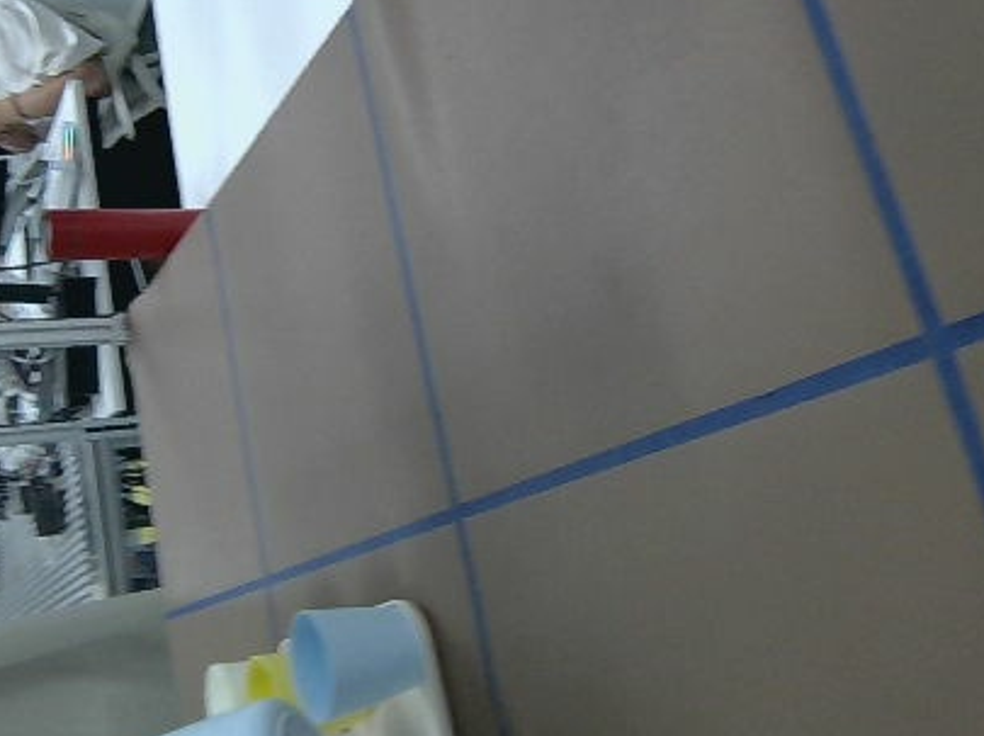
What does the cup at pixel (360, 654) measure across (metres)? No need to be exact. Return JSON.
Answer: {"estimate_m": 0.07}
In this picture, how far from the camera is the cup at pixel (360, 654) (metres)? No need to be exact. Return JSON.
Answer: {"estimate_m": 0.76}
